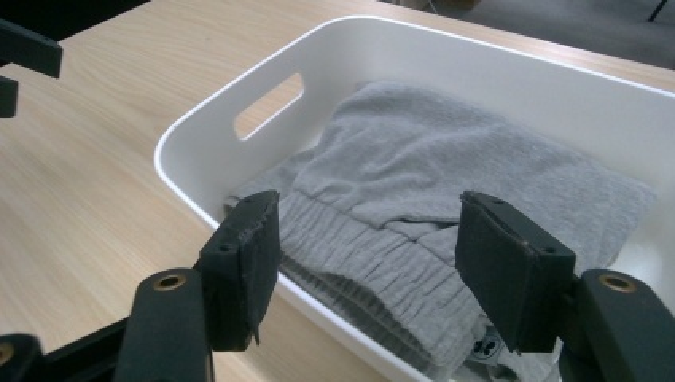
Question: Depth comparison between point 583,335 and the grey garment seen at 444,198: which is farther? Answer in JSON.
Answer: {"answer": "grey garment seen at 444,198"}

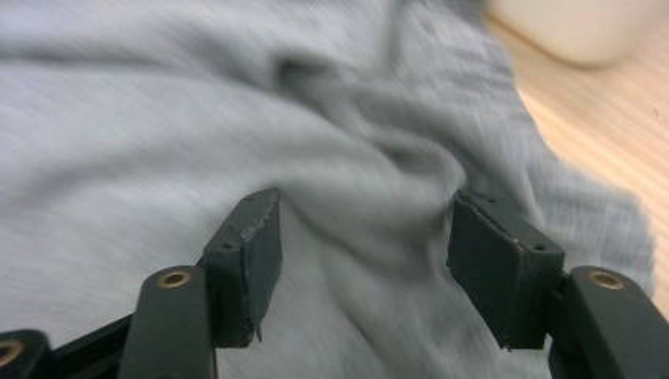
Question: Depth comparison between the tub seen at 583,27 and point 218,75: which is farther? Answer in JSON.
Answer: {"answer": "tub seen at 583,27"}

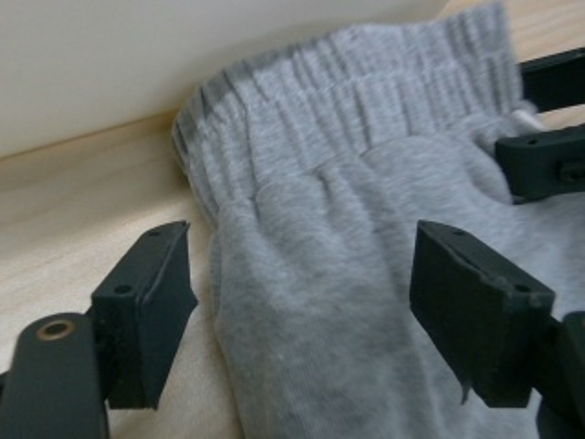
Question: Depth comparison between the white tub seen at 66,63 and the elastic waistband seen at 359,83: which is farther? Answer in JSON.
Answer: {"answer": "elastic waistband"}

